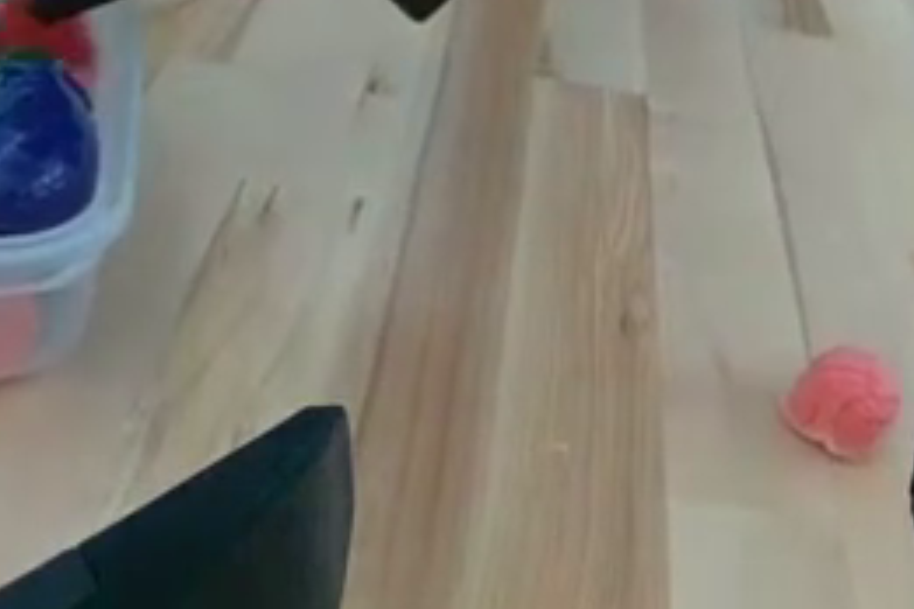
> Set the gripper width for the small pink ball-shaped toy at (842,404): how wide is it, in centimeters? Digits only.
2.5
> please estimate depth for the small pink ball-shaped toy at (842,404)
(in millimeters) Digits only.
295
